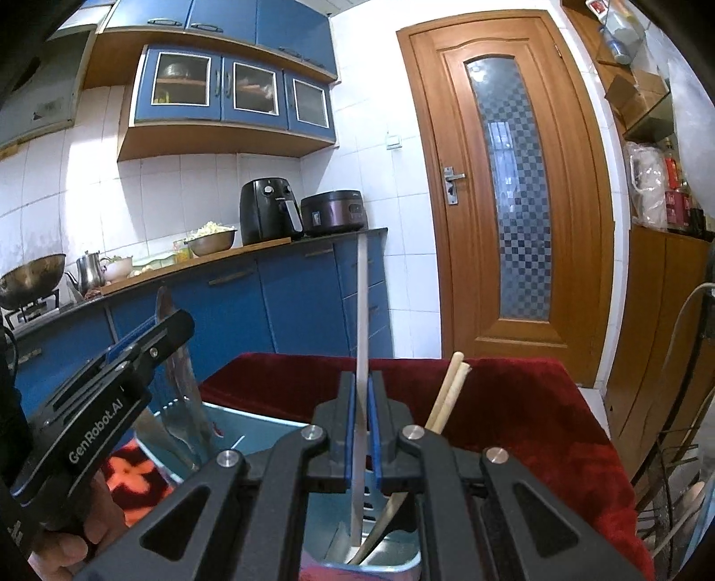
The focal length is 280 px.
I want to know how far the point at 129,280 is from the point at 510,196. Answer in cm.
The straight-line distance between the point at 129,280 and the point at 510,196 is 136.0 cm.
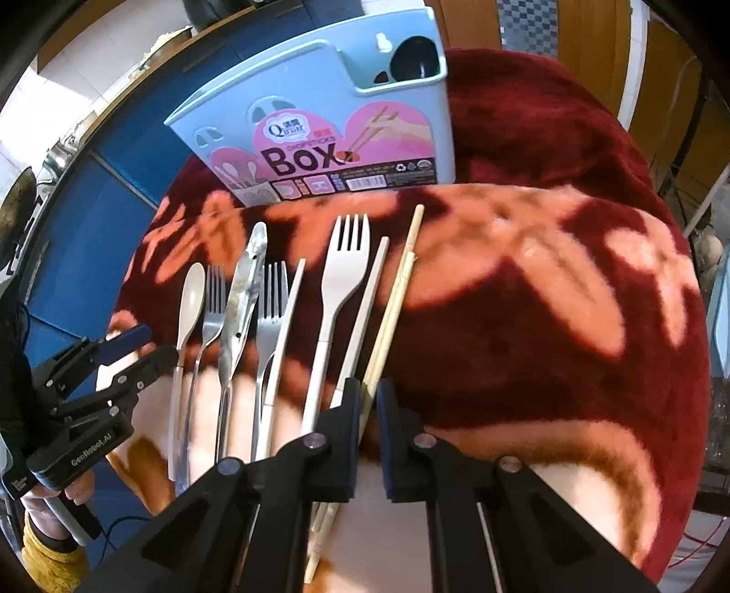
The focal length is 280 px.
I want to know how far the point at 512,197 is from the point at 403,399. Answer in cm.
The straight-line distance between the point at 512,197 and the point at 403,399 is 13.3 cm.
